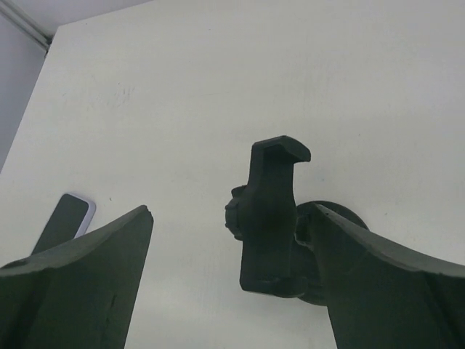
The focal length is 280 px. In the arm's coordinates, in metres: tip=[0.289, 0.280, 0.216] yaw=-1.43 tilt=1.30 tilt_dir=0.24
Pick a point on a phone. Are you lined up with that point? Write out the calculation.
Phone: at (70, 219)
Going straight down, the gripper lands at: (230, 211)
Error right in the picture ≈ -0.336 m
Error up in the picture ≈ 0.068 m (measured parallel to the ground, though from here the point appears below the landing spot)
Picture right, in the arm's axes = (cos(yaw), sin(yaw)) = (cos(-1.43), sin(-1.43)) = (0.140, -0.990)
Picture up, in the arm's axes = (-sin(yaw), cos(yaw)) = (0.990, 0.140)
Move = error right × picture right + error up × picture up = -0.336 × (0.140, -0.990) + 0.068 × (0.990, 0.140) = (0.020, 0.342) m
Target = tip + move = (0.289, 0.280) + (0.020, 0.342) = (0.309, 0.622) m
Distance to move = √(0.020² + 0.342²) = 0.343 m
Lined up (within 0.02 m)? 0.343 ≥ 0.02, so no
